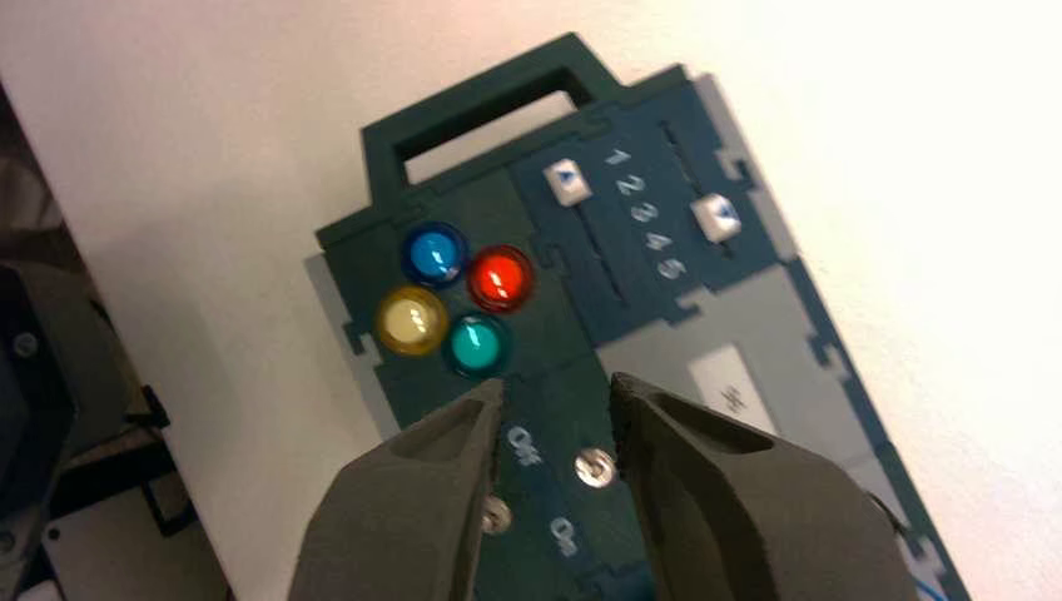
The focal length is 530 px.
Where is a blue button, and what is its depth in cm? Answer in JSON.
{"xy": [436, 253], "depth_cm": 25.0}
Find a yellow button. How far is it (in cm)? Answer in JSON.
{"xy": [411, 322], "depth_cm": 24.9}
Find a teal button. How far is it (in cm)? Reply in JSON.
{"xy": [476, 347], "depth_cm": 24.8}
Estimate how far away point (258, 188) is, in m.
0.35
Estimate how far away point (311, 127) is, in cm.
35.2
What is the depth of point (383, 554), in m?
0.07
